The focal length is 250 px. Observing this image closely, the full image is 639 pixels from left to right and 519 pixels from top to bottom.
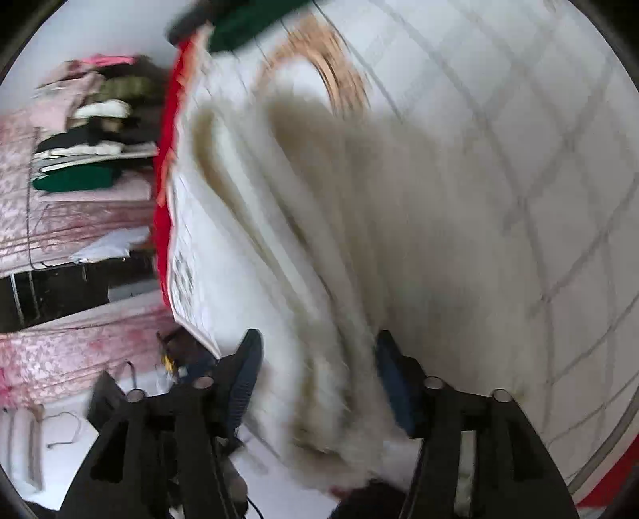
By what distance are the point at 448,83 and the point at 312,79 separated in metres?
0.122

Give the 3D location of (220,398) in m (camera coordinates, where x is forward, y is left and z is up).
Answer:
(0.073, 0.035, -0.045)

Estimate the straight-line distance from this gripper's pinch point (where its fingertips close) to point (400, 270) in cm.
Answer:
7.0

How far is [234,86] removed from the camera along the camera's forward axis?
10.10 inches

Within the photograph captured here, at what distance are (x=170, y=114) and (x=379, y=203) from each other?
0.720 m

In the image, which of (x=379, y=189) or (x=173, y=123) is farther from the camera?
(x=173, y=123)

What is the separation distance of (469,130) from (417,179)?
4.6 centimetres

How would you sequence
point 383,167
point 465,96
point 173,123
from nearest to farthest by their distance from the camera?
point 465,96 < point 383,167 < point 173,123

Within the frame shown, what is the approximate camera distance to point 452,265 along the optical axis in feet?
0.425

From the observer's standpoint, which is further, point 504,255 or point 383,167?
point 383,167

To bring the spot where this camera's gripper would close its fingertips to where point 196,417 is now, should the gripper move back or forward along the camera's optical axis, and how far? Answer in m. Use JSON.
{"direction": "back", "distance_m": 0.070}

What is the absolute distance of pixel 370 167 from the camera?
0.160 metres

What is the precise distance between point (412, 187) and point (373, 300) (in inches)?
3.22

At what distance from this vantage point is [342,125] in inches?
6.65

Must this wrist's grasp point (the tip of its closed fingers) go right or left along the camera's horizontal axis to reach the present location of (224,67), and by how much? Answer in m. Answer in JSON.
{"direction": "left", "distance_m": 0.154}

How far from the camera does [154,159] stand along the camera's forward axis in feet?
3.728

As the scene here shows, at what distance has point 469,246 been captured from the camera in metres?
0.120

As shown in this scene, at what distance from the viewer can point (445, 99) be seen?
4.15 inches

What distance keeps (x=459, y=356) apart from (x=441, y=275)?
55 millimetres

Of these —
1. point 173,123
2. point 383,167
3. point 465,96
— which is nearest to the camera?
point 465,96

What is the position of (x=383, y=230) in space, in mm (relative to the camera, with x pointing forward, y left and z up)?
(163, -44, 27)

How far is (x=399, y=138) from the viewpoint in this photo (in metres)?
0.136

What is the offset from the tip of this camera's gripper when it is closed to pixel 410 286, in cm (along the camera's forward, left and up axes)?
(2.4, -5.9, 2.5)

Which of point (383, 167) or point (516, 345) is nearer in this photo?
point (516, 345)

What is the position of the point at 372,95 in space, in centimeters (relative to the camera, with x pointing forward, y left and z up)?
(13.9, -3.8, 12.3)

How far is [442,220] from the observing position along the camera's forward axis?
129mm

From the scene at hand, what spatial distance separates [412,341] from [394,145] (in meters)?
0.133
